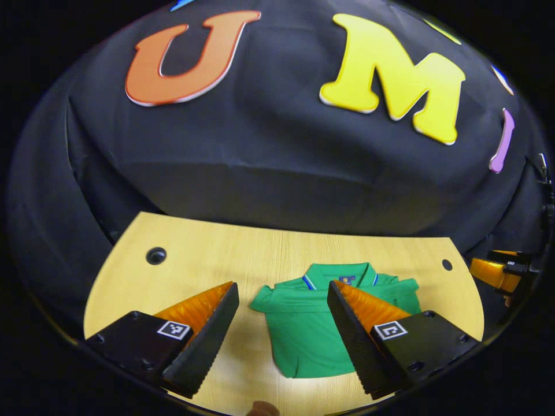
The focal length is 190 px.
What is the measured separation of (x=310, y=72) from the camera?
9.40 inches

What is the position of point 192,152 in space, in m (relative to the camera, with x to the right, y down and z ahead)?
(-0.179, -0.131, 0.342)

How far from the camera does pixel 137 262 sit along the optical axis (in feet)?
1.14

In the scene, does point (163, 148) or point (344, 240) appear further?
point (344, 240)

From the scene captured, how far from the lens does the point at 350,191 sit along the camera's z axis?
37.9 centimetres

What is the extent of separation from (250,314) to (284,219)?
263 millimetres

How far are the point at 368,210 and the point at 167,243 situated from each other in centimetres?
51.5

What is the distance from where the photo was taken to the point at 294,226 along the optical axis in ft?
1.53

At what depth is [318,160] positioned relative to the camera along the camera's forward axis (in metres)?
0.34

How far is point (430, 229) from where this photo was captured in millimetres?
447

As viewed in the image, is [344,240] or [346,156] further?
[344,240]

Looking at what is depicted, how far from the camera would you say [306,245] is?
0.45 meters

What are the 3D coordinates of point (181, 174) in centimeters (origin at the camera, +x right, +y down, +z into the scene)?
(-21.8, -8.7, 37.2)

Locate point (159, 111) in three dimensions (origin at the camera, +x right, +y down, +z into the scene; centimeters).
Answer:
(-25.3, -23.3, 28.1)

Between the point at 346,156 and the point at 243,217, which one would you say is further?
the point at 243,217

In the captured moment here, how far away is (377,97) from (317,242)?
40.8 cm

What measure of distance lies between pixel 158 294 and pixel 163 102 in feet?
1.52

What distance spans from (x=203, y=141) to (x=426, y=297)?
0.68 m

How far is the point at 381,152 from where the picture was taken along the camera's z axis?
0.32m

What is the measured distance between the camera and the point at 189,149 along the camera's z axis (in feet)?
1.10

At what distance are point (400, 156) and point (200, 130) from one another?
415 millimetres
